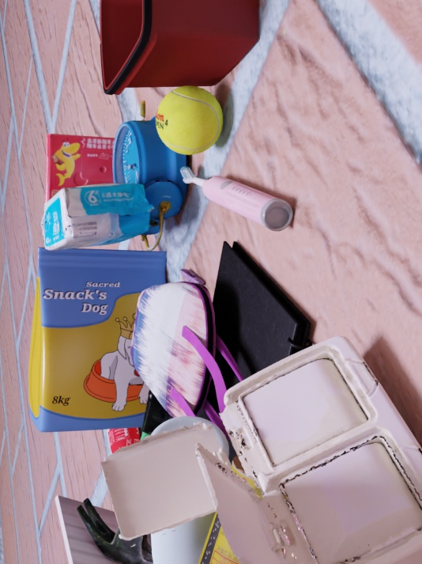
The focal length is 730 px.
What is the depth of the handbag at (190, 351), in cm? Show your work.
Endpoints: (161, 284), (221, 429)
True span ~ 14.2 cm
Span in the image = sqrt((221 - 161)**2 + (429 - 284)**2) = 157 px
Depth = focal length * true span / span in the image = 730 * 14.2 / 157 = 66.0 cm
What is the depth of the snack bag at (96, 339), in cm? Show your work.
Endpoints: (94, 248), (94, 430)
True span ~ 21.3 cm
Span in the image = 430 - 248 = 182 px
Depth = focal length * true span / span in the image = 730 * 21.3 / 182 = 85.4 cm
